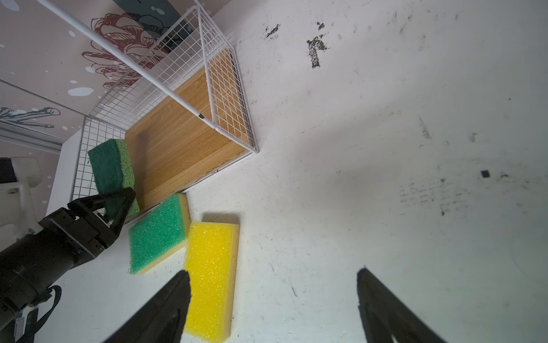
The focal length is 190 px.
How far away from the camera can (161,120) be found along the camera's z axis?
361mm

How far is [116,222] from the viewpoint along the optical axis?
265mm

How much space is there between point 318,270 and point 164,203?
0.780 feet

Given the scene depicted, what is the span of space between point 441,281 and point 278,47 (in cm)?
31.3

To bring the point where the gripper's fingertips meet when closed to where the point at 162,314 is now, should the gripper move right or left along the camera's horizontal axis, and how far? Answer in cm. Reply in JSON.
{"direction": "left", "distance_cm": 4.0}

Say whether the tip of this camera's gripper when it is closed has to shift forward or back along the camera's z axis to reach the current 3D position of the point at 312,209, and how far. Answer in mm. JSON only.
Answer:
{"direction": "forward", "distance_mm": 113}

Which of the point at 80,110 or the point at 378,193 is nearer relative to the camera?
the point at 378,193

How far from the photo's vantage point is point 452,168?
16.2 cm

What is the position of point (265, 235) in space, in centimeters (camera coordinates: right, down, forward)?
(-0.9, 7.3, 22.7)

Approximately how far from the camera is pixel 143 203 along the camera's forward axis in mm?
324

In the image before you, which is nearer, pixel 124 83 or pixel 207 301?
pixel 207 301

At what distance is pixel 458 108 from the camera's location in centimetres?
17.0

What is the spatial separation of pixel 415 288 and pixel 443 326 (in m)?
0.026

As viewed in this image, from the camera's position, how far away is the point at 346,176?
19.9cm

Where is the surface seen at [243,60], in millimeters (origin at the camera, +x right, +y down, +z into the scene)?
(-49, -168, 318)

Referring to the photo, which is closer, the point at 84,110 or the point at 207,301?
the point at 207,301

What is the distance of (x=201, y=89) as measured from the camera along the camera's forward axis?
0.329 metres

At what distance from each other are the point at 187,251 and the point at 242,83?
0.242 m

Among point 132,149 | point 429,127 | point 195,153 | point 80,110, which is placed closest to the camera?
point 429,127

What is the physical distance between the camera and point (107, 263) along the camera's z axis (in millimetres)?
358

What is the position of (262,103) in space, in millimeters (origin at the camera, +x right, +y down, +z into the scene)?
(-15, -87, 276)

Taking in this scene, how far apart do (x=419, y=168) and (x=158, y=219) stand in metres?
0.334

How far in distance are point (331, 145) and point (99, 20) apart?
54.4 cm

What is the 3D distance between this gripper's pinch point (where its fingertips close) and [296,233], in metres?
0.119

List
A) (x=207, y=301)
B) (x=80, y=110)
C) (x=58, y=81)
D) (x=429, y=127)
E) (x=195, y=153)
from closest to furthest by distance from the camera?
(x=429, y=127), (x=207, y=301), (x=195, y=153), (x=58, y=81), (x=80, y=110)

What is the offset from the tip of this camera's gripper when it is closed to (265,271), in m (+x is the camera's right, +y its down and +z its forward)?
(-0.008, 0.057, 0.122)

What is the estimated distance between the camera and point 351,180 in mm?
196
